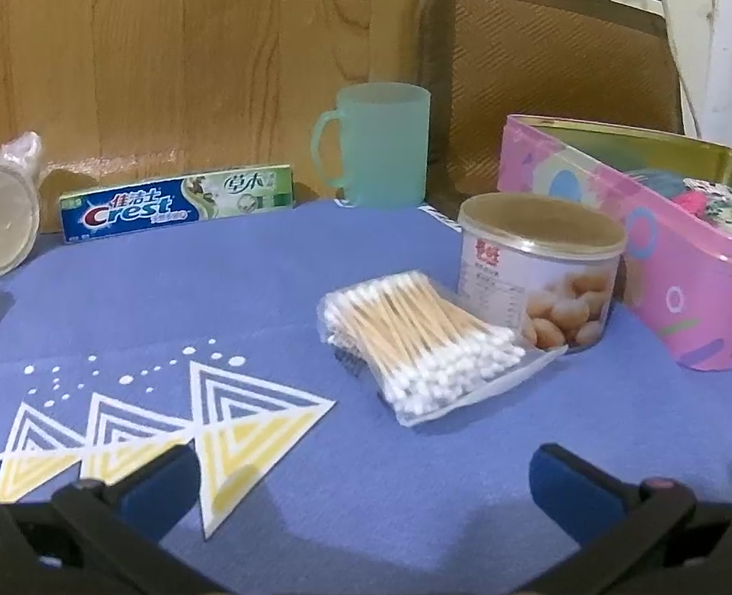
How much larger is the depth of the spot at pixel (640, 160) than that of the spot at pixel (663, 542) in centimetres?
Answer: Close to 40.7 cm.
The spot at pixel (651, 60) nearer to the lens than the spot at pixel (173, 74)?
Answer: nope
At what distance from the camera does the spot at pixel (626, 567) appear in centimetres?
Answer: Around 6.1 cm.
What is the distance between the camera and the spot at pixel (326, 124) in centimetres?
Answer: It's about 41.4 cm away.
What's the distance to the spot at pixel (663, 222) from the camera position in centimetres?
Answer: 23.0 cm or so.
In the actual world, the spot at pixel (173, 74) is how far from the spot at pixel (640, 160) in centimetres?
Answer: Just about 46.2 cm.
